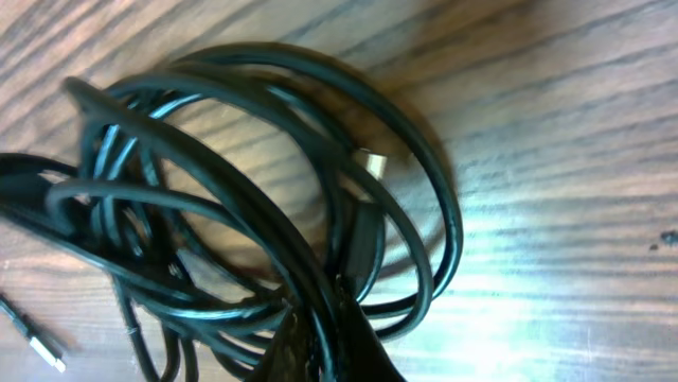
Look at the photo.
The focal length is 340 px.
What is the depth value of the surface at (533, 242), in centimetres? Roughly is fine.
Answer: It's 10 cm away.
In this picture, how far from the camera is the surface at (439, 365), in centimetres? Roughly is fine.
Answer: Its depth is about 14 cm.
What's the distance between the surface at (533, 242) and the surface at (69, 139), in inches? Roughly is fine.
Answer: Just about 6 in.
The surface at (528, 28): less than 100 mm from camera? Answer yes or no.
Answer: Yes
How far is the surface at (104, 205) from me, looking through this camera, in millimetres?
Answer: It's about 118 mm away.
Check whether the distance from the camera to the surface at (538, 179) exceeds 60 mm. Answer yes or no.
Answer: Yes
